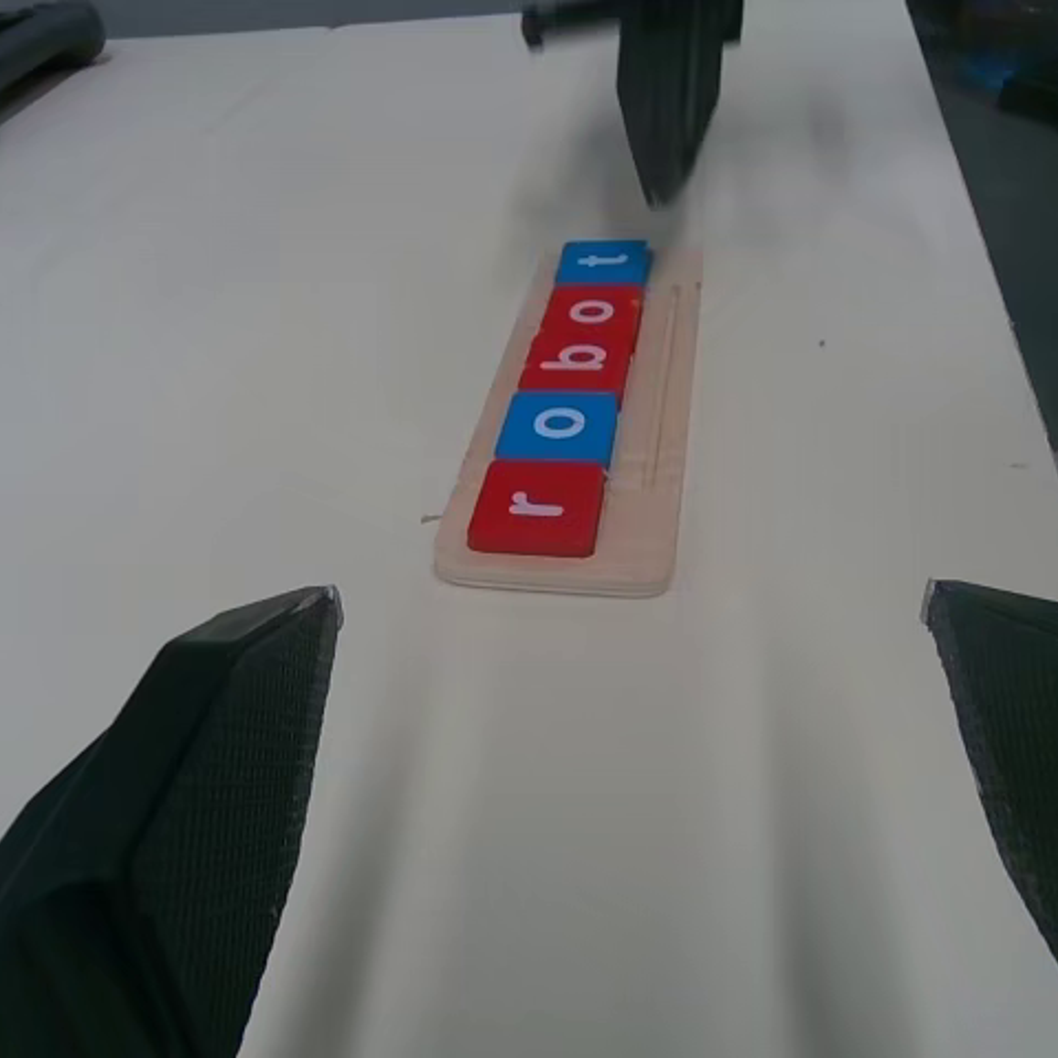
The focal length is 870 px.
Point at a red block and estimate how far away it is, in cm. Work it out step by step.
Pixel: (541, 508)
Edge pixels: (476, 504), (599, 511)
Apparent span = sqrt((599 - 476)^2 + (511 - 504)^2) = 123 px
True span: about 3.1 cm
Depth = focal length * true span / apparent span = 870 * 3.1 / 123 = 21.9 cm
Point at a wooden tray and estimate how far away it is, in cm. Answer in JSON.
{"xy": [638, 541], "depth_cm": 21.4}
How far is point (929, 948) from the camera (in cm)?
14.5
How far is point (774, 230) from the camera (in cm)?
32.8
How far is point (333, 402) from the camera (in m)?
0.275
